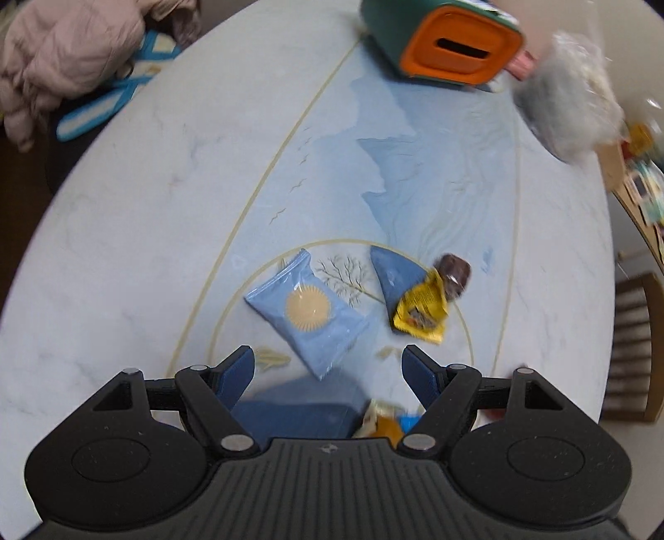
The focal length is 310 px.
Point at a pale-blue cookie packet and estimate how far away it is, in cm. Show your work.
Pixel: (307, 314)
Edges: (276, 275), (346, 351)
Apparent size = sqrt((346 - 276)^2 + (351 - 275)^2) = 103 px
Actual size ≈ 8.4 cm
Distance = focal length * actual size / apparent size = 310 * 8.4 / 103 = 25.3 cm
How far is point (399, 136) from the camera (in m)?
0.324
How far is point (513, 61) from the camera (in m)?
0.469
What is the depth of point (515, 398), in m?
0.069
